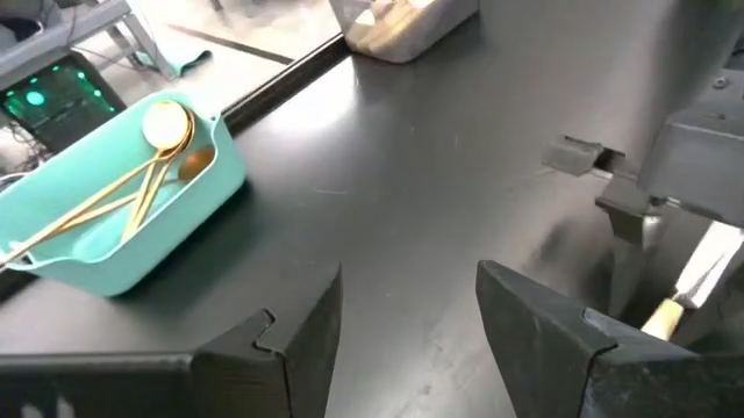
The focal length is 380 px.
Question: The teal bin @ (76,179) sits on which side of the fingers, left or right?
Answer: left

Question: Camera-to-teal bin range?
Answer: about 38.6 cm

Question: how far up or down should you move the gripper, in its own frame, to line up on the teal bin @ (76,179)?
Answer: 4.4 cm down

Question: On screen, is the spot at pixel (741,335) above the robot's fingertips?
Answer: no

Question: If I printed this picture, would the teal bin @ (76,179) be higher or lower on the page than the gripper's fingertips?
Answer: higher

